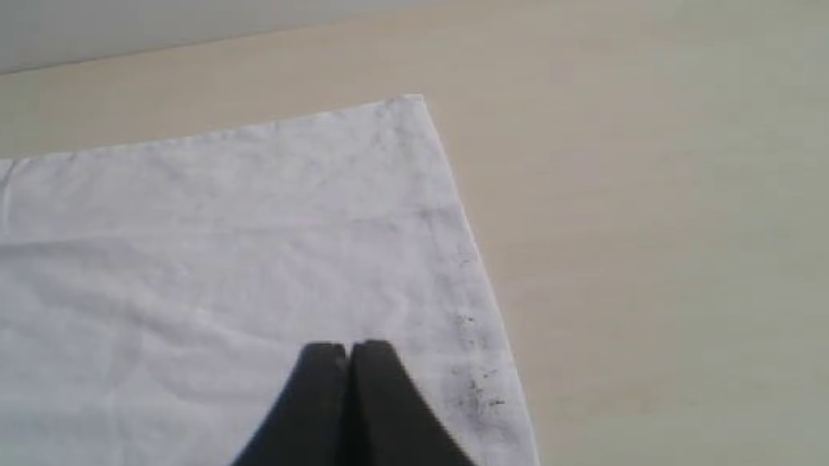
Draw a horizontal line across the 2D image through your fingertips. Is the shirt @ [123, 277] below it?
No
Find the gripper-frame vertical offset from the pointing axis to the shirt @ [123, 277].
Down: 12.1 cm
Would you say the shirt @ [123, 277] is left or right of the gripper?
Left
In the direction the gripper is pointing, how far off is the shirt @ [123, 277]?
Around 28.2 cm
